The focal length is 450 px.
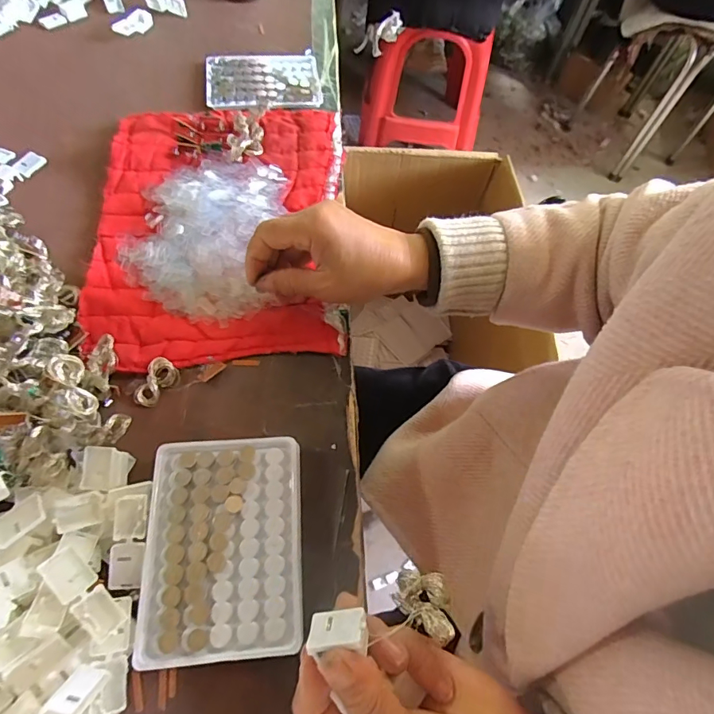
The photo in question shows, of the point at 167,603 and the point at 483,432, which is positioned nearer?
the point at 167,603

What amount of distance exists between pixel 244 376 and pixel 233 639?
0.592 feet

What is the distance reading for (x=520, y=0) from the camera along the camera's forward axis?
1.733 m

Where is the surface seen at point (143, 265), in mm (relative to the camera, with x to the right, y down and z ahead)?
(-186, -79, 391)

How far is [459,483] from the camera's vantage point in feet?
1.273

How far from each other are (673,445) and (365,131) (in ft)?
5.231

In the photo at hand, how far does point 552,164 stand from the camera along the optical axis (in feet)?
5.188

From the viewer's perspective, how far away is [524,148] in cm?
161.1

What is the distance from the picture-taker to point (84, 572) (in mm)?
258

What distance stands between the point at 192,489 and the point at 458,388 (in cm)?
28.2

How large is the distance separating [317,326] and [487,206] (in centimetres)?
69.4

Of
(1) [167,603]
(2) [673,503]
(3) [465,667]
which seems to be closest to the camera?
(2) [673,503]

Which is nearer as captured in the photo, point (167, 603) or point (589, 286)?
point (167, 603)

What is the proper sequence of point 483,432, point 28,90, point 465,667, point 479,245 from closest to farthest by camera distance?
point 465,667 < point 479,245 < point 483,432 < point 28,90

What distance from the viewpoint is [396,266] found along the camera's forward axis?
330mm

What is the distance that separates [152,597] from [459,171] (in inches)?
32.75

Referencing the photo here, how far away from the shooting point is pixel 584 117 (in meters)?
1.801

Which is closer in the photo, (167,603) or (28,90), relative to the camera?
(167,603)

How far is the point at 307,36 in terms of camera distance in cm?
58.2

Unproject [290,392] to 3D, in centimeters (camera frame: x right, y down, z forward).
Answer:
(-5.3, 2.8, 35.9)

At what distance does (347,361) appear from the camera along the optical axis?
373 mm

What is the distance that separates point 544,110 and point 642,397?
1.856m

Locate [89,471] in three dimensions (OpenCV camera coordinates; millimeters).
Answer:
(-172, 74, 288)
